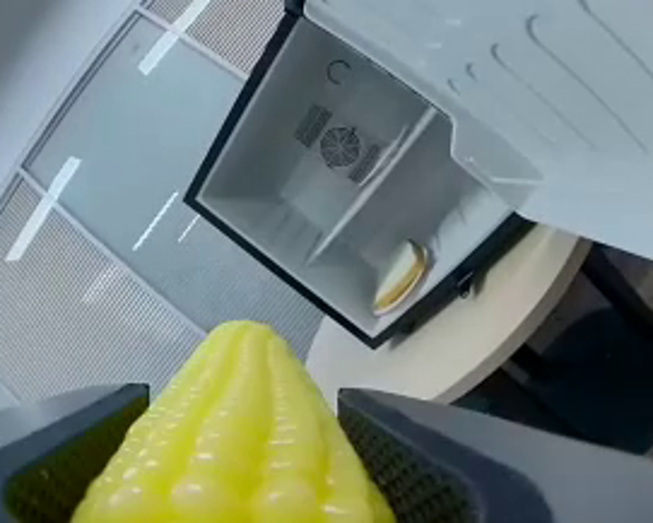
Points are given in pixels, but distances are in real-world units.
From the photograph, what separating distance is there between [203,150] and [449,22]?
4.963 feet

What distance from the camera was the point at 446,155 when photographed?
2.227 ft

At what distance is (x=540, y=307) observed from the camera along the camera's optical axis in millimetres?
435

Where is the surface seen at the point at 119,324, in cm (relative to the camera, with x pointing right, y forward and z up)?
(-100.0, 159.8, -33.5)

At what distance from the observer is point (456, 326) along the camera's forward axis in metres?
0.560

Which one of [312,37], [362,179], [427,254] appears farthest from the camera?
[362,179]

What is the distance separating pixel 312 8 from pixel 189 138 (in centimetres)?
137.3

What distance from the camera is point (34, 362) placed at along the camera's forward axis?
157.6cm

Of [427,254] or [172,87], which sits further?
[172,87]

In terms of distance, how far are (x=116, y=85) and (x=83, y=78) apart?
21.4 cm

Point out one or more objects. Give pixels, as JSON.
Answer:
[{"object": "corn", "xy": [234, 488]}]

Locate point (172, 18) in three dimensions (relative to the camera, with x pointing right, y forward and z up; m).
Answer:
(-0.748, 1.495, 1.253)

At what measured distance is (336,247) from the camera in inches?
30.31

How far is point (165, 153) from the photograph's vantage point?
155.3cm

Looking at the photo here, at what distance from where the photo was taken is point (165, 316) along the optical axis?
1614 millimetres

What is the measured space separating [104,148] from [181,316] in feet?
3.061

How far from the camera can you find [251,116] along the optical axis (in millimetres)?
546

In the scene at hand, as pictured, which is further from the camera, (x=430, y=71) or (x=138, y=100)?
(x=138, y=100)
